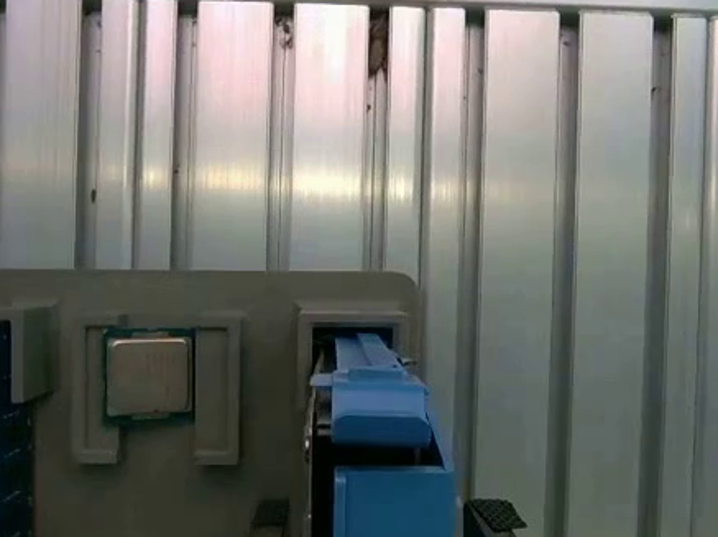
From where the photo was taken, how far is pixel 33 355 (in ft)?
0.80

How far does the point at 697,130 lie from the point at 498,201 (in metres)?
0.09

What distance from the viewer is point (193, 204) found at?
26.9cm

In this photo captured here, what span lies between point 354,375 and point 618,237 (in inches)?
7.54

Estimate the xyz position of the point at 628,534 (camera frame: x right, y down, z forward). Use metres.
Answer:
(0.114, 0.113, 0.277)

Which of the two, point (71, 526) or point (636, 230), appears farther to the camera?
point (636, 230)

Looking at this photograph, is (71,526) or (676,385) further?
(676,385)

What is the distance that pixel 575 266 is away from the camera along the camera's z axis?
10.89 inches

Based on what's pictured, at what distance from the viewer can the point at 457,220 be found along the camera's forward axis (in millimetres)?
275

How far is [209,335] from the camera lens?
254 millimetres

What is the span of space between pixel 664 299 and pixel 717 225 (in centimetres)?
3.8

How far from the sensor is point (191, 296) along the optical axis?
0.26m

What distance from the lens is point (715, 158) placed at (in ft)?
0.92

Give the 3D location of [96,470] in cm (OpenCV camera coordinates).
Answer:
(-10.6, 8.2, 25.8)

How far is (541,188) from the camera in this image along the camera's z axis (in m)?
0.28

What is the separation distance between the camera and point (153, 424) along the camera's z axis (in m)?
0.26

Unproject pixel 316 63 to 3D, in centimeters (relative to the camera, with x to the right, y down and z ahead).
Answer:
(-1.8, -8.6, 27.2)

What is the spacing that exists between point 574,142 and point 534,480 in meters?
0.14

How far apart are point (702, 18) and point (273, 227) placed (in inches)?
7.94

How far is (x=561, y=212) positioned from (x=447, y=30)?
90 mm

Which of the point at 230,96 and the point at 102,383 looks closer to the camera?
the point at 102,383
